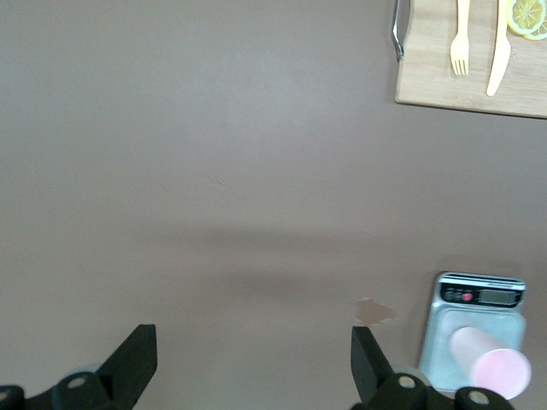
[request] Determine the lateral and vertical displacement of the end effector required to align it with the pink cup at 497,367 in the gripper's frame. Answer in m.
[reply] 0.308 right; 0.177 down
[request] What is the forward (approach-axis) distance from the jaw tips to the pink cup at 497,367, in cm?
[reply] 26.6
